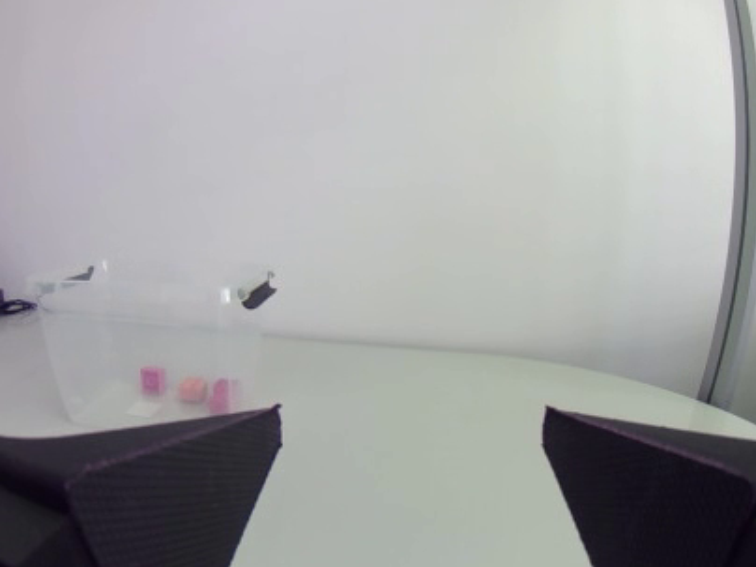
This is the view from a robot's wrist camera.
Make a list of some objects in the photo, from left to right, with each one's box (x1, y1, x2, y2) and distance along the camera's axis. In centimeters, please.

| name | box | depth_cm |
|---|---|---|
| clear plastic bin | [28, 262, 271, 429] | 35.4 |
| pink block | [140, 367, 167, 397] | 36.8 |
| pink block | [178, 376, 208, 402] | 37.8 |

